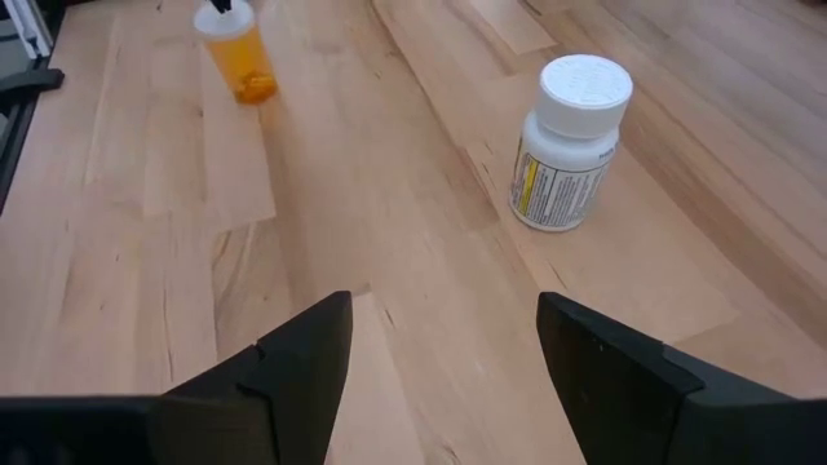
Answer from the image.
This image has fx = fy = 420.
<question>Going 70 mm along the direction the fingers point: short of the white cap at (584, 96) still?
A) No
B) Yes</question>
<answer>B</answer>
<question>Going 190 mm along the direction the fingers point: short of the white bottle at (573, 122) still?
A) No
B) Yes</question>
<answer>A</answer>
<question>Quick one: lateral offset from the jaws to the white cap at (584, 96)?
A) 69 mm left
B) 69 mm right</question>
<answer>B</answer>
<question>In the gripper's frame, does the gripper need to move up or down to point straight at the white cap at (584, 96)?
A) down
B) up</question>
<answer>B</answer>
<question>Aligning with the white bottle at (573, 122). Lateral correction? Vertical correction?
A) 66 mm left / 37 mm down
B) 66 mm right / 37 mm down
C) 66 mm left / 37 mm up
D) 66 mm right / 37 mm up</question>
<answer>D</answer>
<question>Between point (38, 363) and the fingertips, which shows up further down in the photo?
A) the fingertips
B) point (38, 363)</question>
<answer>B</answer>
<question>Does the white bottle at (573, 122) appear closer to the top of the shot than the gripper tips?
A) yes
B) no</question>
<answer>A</answer>
